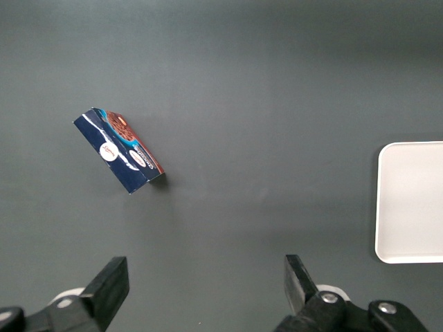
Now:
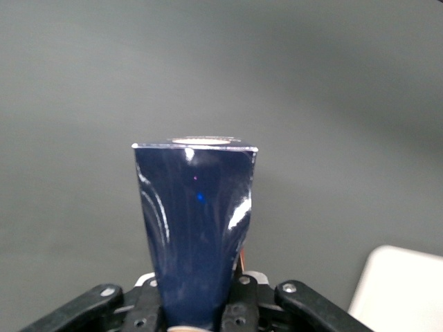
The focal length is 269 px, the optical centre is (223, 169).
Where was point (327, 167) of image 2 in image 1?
[306, 91]
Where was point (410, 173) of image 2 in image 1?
[376, 74]
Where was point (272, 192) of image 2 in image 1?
[271, 121]
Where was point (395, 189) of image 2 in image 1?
[368, 90]
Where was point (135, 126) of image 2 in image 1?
[170, 106]
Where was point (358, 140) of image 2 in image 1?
[323, 64]
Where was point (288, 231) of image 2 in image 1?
[293, 145]
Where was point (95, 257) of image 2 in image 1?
[171, 195]
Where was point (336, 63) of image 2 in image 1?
[285, 19]
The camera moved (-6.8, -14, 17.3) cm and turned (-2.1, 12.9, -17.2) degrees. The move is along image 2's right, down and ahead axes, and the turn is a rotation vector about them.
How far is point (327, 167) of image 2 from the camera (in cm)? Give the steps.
Match in image 1: (306, 91)
Lens distortion: small
Without the rotation = (306, 91) rotated by (2.1, -12.9, 17.2) degrees = (264, 103)
Shift in y = 103 - 167 = -64 px
Pixels from centre = 103 - 169 = -66 px
Depth = (focal length × move down - pixels from centre × move ahead) / shift = (269 × (-14) - (-66) × 17.3) / (-64) = (-3766 - (-1141.8)) / (-64) = -2624.2 / (-64) = 41.0 cm
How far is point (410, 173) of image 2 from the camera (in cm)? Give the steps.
Match in image 1: (376, 74)
Lens distortion: small
Without the rotation = (376, 74) rotated by (2.1, -12.9, 17.2) degrees = (326, 110)
Shift in x = 326 - 410 = -84 px
Pixels from centre = 326 - 223 = 103 px
Depth = (focal length × move right - pixels from centre × move ahead) / shift = (269 × (-6.8) - 103 × 17.3) / (-84) = (-1829.2 - 1781.9) / (-84) = -3611.1 / (-84) = 43.0 cm
